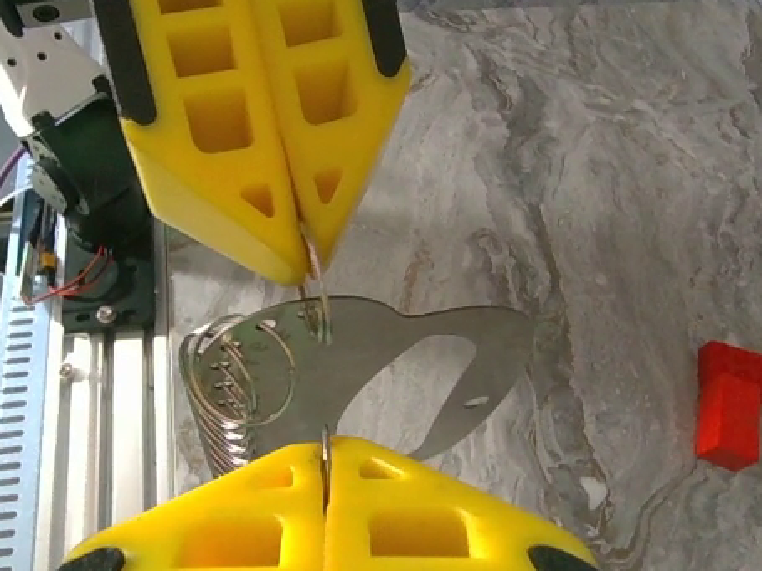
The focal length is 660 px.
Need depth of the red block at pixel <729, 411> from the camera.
18.5 in

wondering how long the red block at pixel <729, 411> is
2.6 in

